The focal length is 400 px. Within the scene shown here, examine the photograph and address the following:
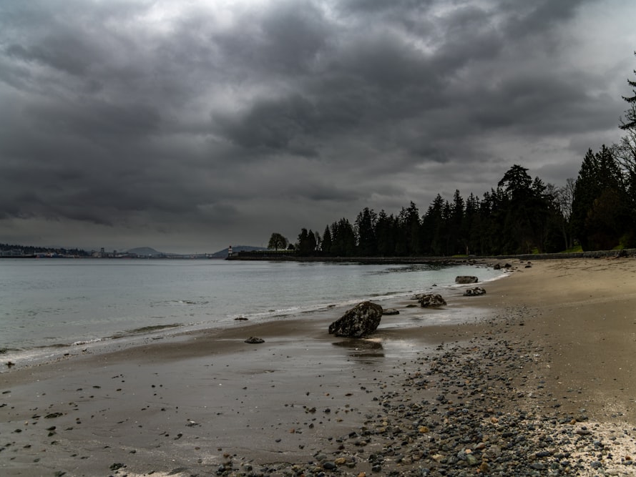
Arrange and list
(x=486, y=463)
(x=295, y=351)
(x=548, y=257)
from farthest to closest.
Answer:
(x=548, y=257)
(x=295, y=351)
(x=486, y=463)

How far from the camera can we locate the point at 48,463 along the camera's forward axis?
530cm

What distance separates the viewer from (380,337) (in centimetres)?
1316

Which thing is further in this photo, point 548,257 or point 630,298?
point 548,257

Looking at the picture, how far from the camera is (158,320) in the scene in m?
21.7

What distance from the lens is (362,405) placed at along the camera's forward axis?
6.64 m

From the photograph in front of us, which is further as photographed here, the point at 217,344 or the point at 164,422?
the point at 217,344

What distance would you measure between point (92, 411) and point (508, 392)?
7061 mm

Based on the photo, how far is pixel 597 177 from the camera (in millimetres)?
67766

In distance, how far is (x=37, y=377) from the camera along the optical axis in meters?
9.75

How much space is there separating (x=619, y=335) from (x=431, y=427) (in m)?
6.75

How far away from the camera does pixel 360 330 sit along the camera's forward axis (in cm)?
1361

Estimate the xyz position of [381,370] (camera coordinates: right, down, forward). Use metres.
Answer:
(1.41, 2.92, 8.90)

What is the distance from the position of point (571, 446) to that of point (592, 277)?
86.0 feet

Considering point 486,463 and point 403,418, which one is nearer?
point 486,463

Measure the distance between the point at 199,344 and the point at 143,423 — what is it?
7.31 m

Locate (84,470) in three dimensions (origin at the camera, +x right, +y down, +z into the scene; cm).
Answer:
(-290, 289, 505)

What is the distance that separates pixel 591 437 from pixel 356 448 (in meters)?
2.76

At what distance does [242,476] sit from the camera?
15.2 feet

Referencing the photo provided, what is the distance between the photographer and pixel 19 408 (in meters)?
7.49

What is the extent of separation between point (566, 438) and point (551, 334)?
265 inches

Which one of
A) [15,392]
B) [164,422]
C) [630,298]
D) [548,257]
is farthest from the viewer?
[548,257]

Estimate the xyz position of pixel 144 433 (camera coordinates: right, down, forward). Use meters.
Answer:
(-2.59, 2.92, 6.09)
